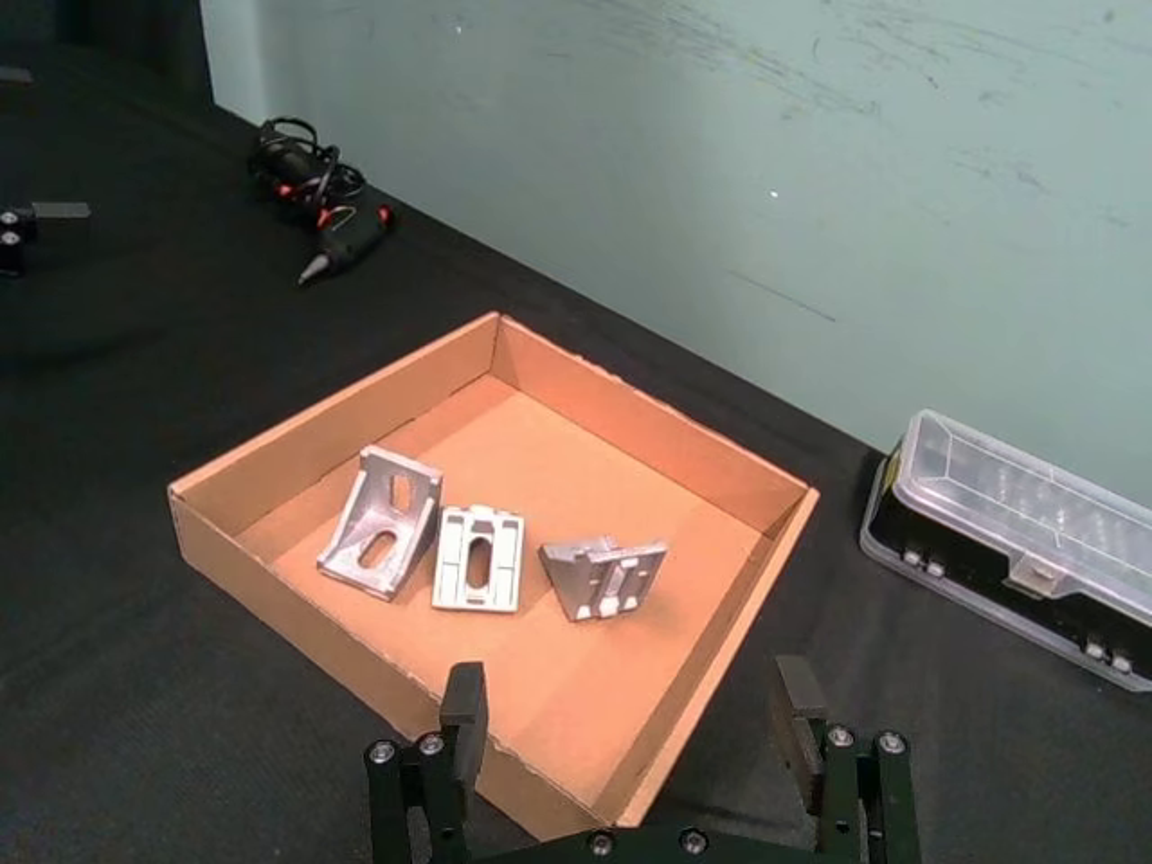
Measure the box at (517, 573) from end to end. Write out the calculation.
Physical size ≈ 20.0 cm
Endpoints: (267, 432), (716, 685)
Size in pixels = √((716 - 267)² + (685 - 432)²) = 515 px
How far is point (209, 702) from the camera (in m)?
0.24
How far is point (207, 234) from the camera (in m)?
0.47
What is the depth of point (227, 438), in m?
0.34
